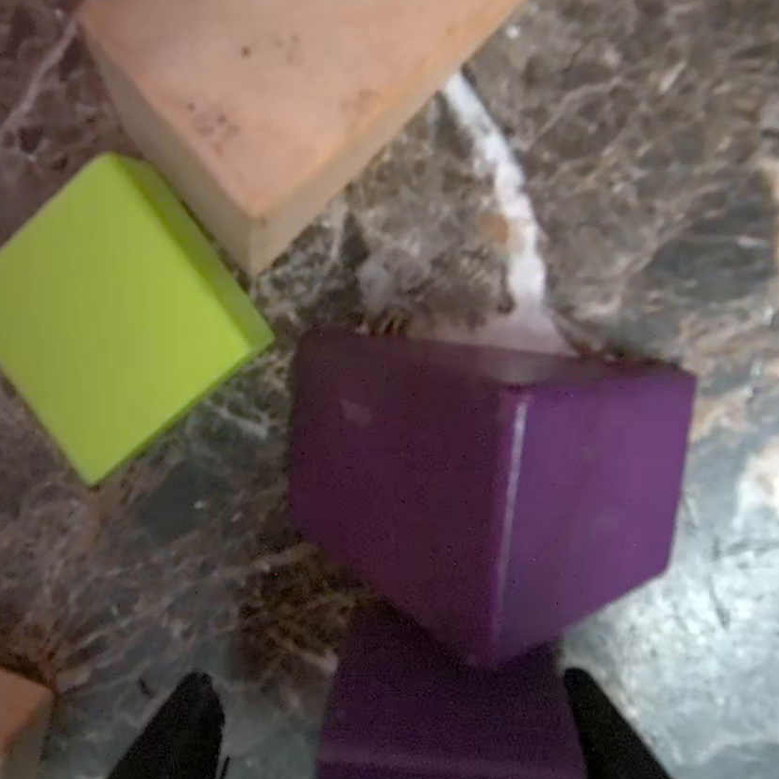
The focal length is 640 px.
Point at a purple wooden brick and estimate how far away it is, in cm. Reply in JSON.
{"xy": [484, 468], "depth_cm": 6.7}
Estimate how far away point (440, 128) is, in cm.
9.0
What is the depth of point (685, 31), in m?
0.086
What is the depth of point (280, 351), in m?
0.096
